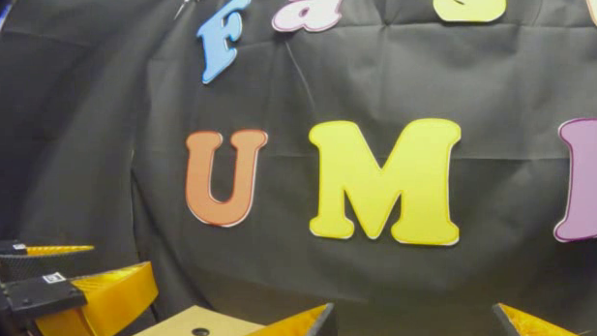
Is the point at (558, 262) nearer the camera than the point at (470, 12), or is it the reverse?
point at (558, 262)
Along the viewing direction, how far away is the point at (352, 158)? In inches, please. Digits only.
28.3
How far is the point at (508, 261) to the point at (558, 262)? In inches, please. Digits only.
5.0
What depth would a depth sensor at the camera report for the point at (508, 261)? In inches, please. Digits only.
20.5
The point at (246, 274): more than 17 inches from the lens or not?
Yes.
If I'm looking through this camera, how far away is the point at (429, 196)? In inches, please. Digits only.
24.4
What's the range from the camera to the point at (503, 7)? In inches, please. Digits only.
23.3
